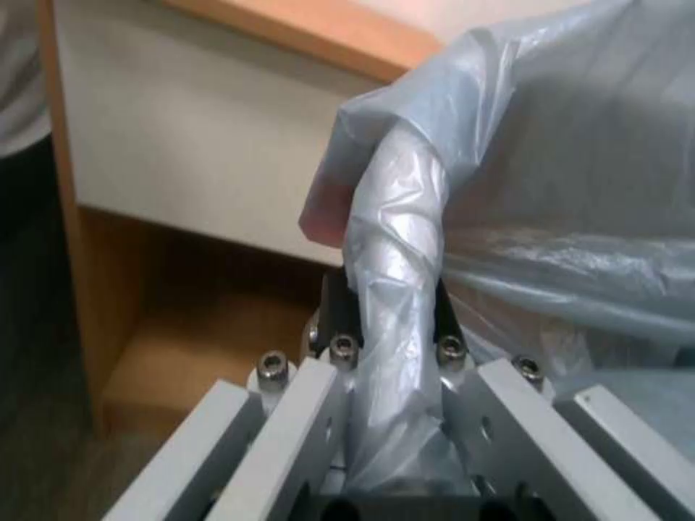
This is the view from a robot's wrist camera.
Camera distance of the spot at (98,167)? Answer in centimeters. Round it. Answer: around 30 centimeters
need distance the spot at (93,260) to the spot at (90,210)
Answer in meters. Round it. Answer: around 0.05 meters
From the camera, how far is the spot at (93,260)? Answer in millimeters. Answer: around 369 millimeters
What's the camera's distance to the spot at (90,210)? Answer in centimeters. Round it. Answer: around 34 centimeters
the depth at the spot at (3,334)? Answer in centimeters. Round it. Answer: around 47 centimeters
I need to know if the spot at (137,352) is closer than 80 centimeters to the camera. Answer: yes
